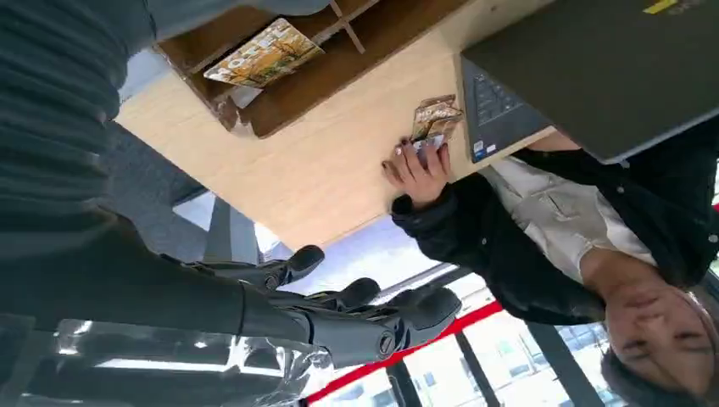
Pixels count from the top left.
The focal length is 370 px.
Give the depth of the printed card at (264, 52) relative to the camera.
0.226 m

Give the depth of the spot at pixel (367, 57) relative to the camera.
0.246 m

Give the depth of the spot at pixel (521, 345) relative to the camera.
3.057 m

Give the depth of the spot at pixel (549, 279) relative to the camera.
0.752 m

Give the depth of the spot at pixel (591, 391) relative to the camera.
2.702 m

